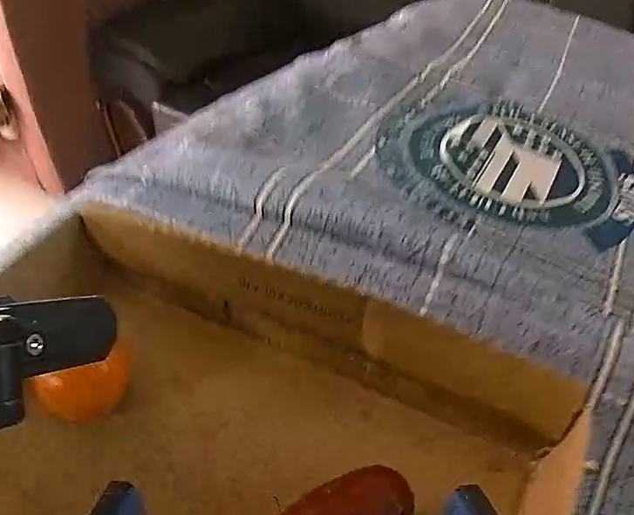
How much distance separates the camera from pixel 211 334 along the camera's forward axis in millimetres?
197

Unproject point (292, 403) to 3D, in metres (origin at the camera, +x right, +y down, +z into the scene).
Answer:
(-0.008, 0.048, 0.173)

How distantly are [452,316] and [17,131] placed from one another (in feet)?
5.175

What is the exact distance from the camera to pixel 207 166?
272 mm

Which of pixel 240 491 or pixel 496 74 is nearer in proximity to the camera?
pixel 240 491

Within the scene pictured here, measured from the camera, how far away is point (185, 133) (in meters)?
0.304

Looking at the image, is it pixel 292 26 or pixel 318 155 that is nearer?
pixel 318 155

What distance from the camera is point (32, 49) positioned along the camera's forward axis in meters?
1.145

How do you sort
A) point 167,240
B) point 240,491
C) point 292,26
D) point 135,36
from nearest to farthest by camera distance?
point 240,491 < point 167,240 < point 135,36 < point 292,26

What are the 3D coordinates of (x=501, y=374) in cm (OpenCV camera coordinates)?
(5.5, 3.3, 14.8)

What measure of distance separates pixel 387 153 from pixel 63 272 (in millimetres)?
177

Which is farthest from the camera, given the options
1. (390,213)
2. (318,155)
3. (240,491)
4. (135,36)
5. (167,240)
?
(135,36)

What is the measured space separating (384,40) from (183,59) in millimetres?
921

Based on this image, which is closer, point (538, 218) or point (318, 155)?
point (538, 218)

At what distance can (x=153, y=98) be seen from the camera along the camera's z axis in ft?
3.951

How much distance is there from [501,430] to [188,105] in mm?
1112

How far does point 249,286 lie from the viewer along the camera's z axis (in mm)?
185

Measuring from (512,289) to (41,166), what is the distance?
1568mm

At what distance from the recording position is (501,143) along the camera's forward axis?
11.76 inches

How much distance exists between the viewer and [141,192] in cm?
26.0

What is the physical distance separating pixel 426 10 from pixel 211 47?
0.904 meters

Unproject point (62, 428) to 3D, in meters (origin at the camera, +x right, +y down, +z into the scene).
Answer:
(-0.090, 0.058, 0.167)

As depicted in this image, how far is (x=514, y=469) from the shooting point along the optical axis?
0.152 meters
